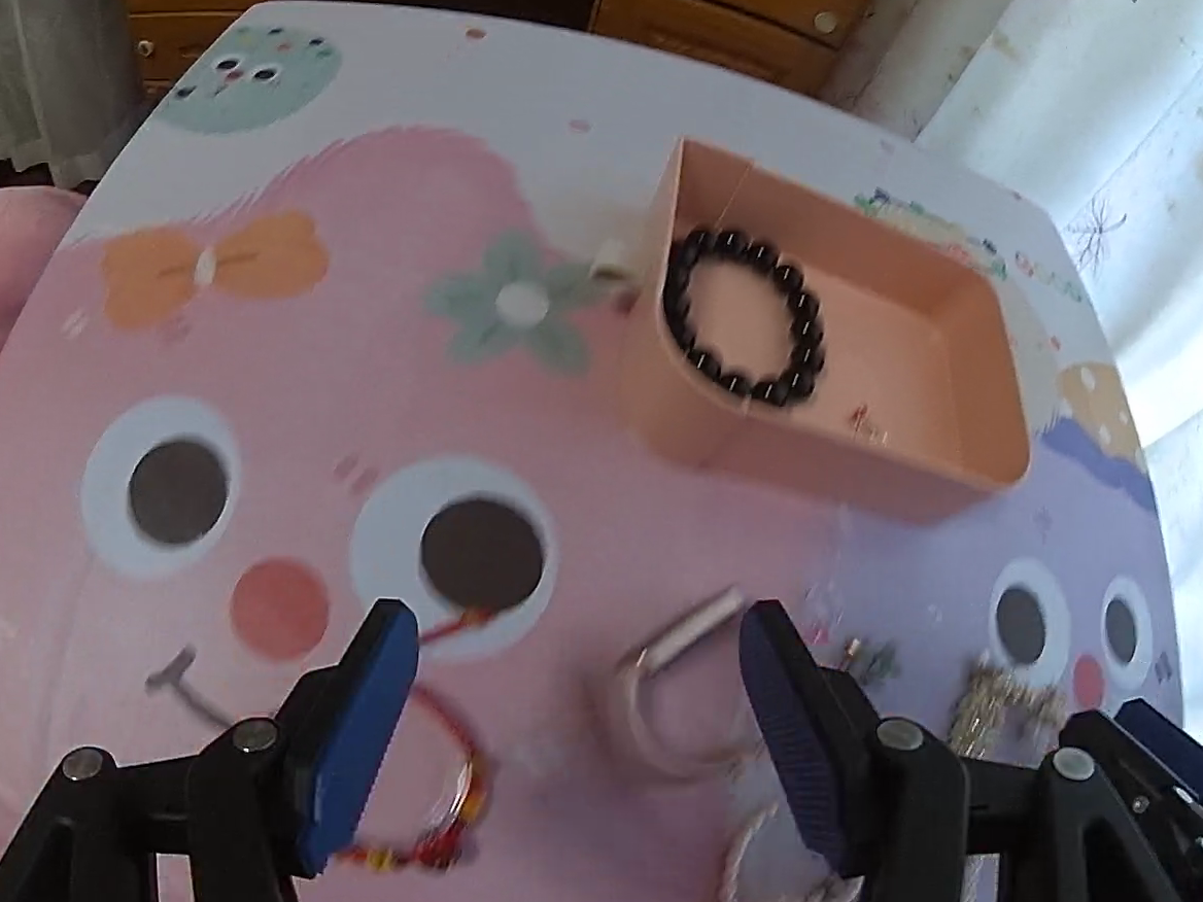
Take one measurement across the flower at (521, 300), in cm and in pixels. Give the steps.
True size ≈ 6.3 cm
Opposite edges: (428, 289), (580, 307)
Size in the image = √((580 - 428)² + (307 - 289)²) = 153 px
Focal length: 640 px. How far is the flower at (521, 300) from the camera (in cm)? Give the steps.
Depth = focal length · true size / size in the image = 640 · 6.3 / 153 = 26.4 cm
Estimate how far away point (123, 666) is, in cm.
16.1
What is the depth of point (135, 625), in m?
0.169
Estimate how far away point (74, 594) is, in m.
0.166
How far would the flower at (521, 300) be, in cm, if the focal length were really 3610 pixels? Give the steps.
Depth = focal length · true size / size in the image = 3610 · 6.3 / 153 = 148.6 cm
